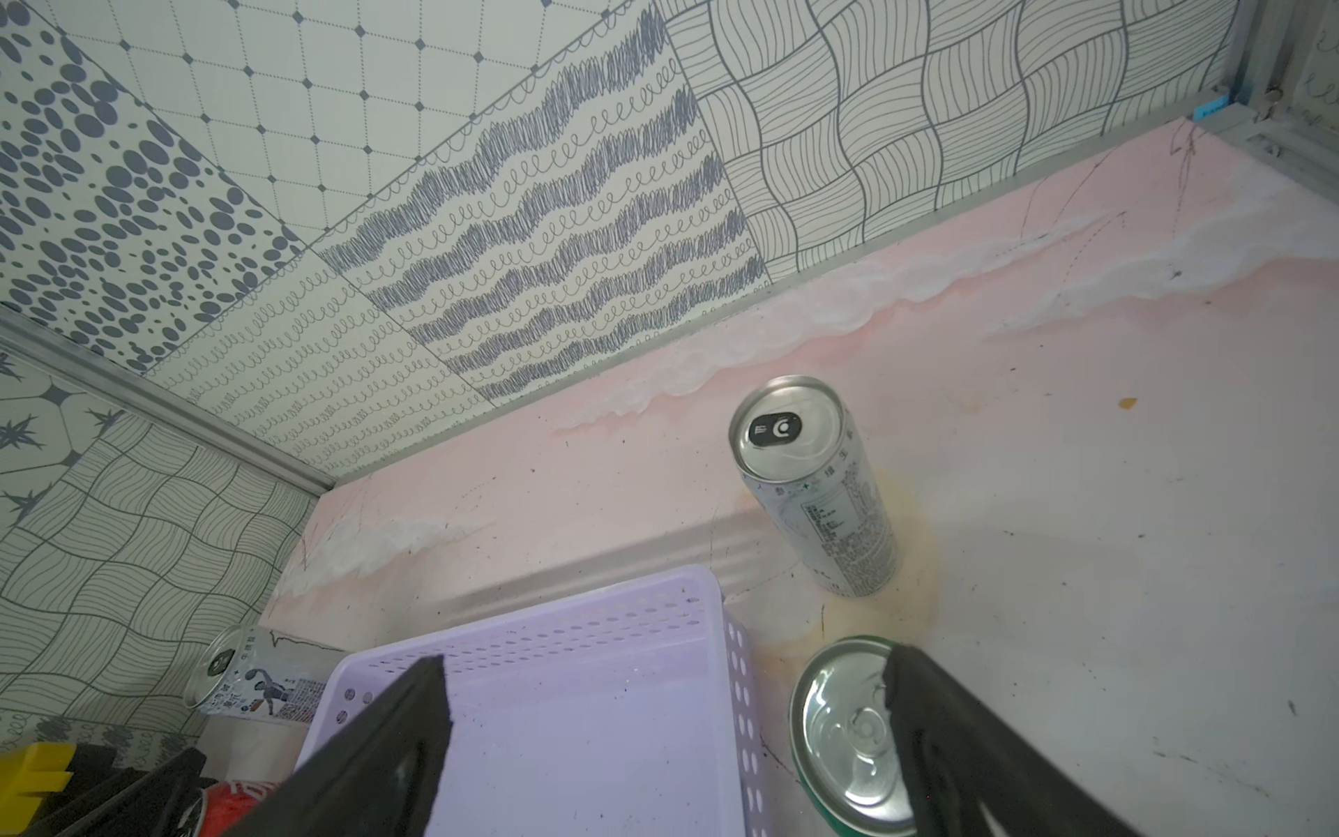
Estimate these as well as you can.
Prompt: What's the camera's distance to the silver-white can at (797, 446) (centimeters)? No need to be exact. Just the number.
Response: 21

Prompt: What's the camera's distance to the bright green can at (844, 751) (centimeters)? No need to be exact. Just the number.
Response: 16

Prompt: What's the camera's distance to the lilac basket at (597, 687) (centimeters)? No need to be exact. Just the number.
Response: 35

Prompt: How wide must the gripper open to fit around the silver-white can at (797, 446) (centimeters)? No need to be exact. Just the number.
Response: 5

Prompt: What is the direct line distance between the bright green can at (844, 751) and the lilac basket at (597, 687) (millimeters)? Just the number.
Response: 227

